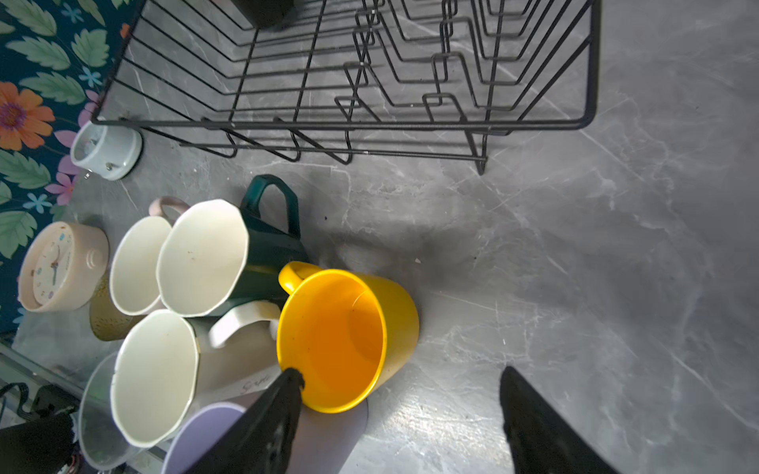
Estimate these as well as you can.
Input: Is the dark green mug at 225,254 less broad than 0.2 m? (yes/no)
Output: Yes.
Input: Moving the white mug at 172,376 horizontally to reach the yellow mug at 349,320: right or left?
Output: Right.
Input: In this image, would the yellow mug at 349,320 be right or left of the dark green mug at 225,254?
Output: Right.
